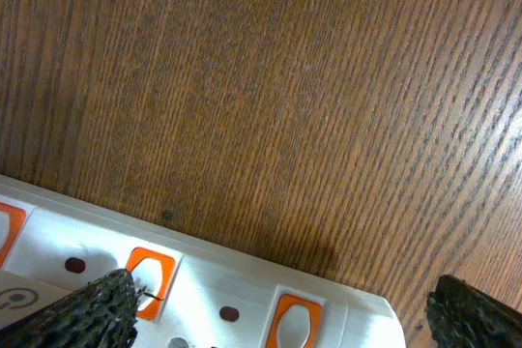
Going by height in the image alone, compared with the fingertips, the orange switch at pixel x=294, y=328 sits lower.
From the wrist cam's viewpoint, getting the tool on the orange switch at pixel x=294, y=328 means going down.
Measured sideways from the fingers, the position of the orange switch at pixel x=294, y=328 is 3mm to the right.
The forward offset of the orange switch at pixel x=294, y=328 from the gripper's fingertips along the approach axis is 5mm.
